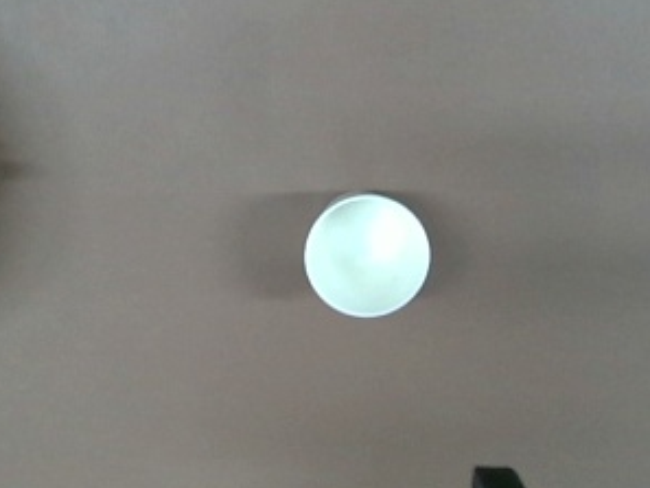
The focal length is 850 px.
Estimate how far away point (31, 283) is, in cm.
61.6
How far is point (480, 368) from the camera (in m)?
0.62
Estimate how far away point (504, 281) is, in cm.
61.1
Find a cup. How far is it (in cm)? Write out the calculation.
Pixel: (366, 248)
Endpoints: (305, 254), (430, 254)
Span in the image = 430 - 305 = 125 px
Physical span ≈ 7.8 cm
Depth = focal length × physical span / span in the image = 850 × 7.8 / 125 = 53.0 cm
